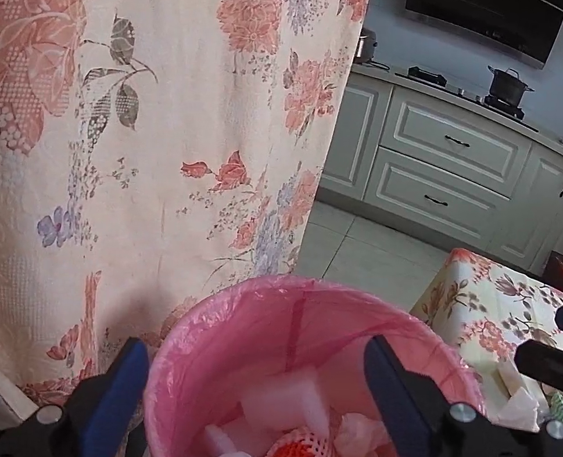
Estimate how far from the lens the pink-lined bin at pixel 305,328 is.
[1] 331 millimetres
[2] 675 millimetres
1
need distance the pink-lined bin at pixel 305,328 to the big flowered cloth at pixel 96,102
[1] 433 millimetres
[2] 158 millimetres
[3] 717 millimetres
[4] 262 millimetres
4
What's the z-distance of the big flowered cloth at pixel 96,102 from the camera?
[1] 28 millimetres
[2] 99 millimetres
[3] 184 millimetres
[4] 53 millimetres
3
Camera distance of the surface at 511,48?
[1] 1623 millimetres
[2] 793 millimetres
1
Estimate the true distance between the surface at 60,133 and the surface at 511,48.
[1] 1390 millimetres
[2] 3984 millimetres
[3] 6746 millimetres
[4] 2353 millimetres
4
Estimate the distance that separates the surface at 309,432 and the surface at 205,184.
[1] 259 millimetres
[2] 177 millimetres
1
